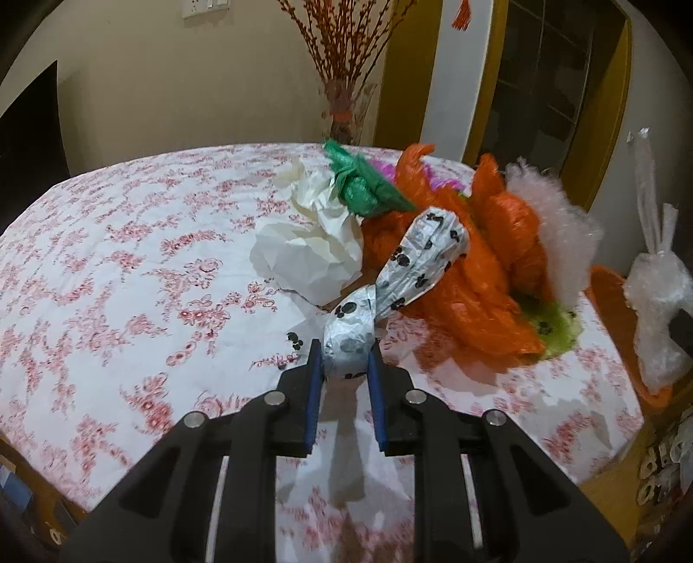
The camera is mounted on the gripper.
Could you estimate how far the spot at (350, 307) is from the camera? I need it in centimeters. 12.8 centimeters.
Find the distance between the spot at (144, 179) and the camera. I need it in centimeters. Estimated at 33.8 centimeters.
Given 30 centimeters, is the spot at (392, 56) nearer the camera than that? No.
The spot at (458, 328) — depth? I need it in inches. It's about 5.5 inches away.
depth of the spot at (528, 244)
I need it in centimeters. 15.6 centimeters, roughly.
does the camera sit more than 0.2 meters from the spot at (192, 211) Yes.
